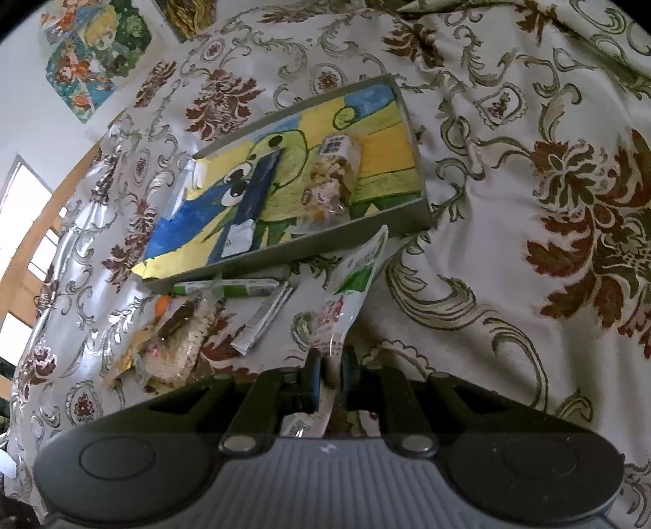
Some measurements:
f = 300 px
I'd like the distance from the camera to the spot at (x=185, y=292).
Roughly 308 millimeters from the viewpoint.

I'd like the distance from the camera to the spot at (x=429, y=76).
Roughly 331 millimeters from the viewpoint.

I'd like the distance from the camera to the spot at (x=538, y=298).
Roughly 155 millimeters from the viewpoint.

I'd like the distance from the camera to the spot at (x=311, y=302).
Roughly 238 millimeters from the viewpoint.

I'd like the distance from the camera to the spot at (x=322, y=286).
Roughly 243 millimeters from the viewpoint.

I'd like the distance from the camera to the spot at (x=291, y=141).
Roughly 385 millimeters from the viewpoint.

